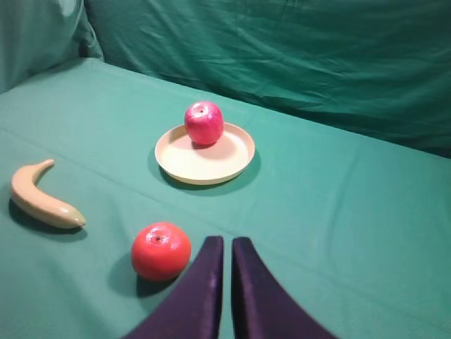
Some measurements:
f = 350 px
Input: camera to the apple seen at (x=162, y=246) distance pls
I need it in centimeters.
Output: 43.5 centimeters
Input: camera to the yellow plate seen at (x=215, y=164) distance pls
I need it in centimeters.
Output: 63.8 centimeters
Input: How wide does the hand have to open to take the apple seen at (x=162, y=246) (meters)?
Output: 0.074 meters
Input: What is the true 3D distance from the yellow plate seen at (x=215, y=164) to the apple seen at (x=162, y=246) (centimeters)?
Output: 23.5 centimeters
